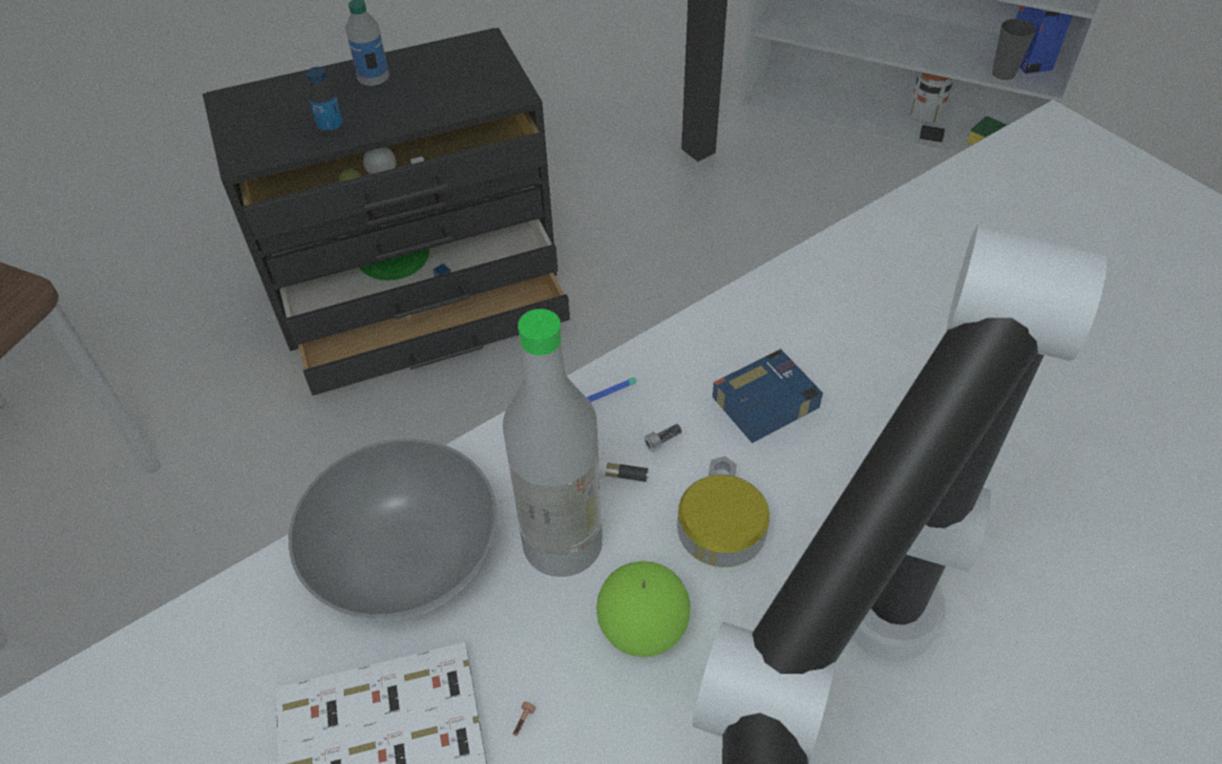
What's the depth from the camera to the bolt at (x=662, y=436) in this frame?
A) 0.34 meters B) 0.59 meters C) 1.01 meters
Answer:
C) 1.01 meters
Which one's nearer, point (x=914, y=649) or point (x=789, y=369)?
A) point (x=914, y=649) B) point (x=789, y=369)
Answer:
A) point (x=914, y=649)
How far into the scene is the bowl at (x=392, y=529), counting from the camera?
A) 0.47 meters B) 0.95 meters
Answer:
B) 0.95 meters
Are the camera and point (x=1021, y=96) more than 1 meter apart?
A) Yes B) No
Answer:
A) Yes
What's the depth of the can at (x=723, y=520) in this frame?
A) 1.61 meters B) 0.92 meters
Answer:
B) 0.92 meters
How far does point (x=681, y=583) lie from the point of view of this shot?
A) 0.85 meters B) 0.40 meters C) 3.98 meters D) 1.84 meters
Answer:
A) 0.85 meters
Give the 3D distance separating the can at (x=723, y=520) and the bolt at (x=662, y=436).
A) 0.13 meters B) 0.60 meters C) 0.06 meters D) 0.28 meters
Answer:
A) 0.13 meters
